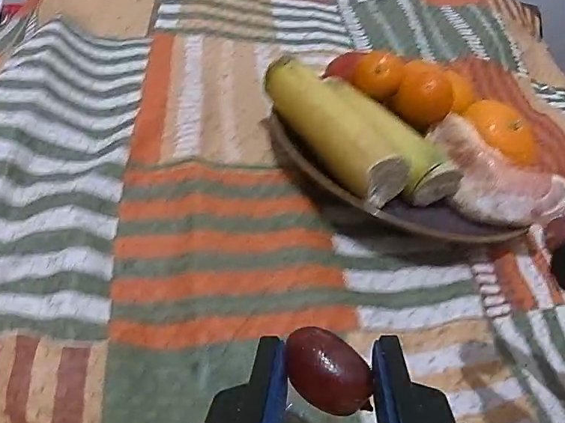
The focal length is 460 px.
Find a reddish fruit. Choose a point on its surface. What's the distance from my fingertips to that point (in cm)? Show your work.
Where the fingertips would meet: pixel (332, 354), depth: about 13.1 cm
Reddish fruit: pixel (324, 367), depth: about 11.5 cm
Ahead = object depth - fingertip depth = 11.5 - 13.1 = -1.6 cm
Right of the fingertips: about -0.2 cm
Down from the fingertips: about -0.1 cm
Distance = sqrt(ahead^2 + right^2 + down^2) = sqrt((-1.6)^2 + (-0.2)^2 + (-0.1)^2) = 1.6 cm
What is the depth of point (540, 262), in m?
0.277
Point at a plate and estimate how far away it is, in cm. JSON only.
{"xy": [399, 219], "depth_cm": 23.7}
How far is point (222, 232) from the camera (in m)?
0.233
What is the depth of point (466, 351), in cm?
22.2
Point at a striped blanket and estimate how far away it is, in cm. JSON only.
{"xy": [54, 242], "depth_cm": 20.2}
